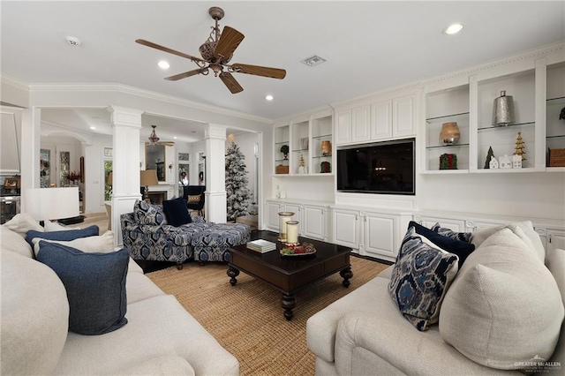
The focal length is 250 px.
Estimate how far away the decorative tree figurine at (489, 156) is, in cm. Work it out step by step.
Edge pixels: (491, 146), (485, 168)
Actual size ~ 30.1 cm
Size in pixels = sqrt((491 - 485)**2 + (168 - 146)**2) = 23 px
Depth = focal length * actual size / size in pixels = 250 * 30.1 / 23 = 327.2 cm
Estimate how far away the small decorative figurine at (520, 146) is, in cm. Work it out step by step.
Edge pixels: (519, 131), (521, 160)
Actual size ~ 35.4 cm
Size in pixels = sqrt((521 - 519)**2 + (160 - 131)**2) = 29 px
Depth = focal length * actual size / size in pixels = 250 * 35.4 / 29 = 305.2 cm
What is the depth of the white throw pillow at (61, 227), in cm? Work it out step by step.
Edge pixels: (43, 228), (80, 228)
Actual size ~ 29.1 cm
Size in pixels = 80 - 43 = 37 px
Depth = focal length * actual size / size in pixels = 250 * 29.1 / 37 = 196.6 cm
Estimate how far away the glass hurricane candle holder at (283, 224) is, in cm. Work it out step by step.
Edge pixels: (290, 211), (280, 241)
Actual size ~ 36.5 cm
Size in pixels = sqrt((290 - 280)**2 + (241 - 211)**2) = 32 px
Depth = focal length * actual size / size in pixels = 250 * 36.5 / 32 = 285.2 cm
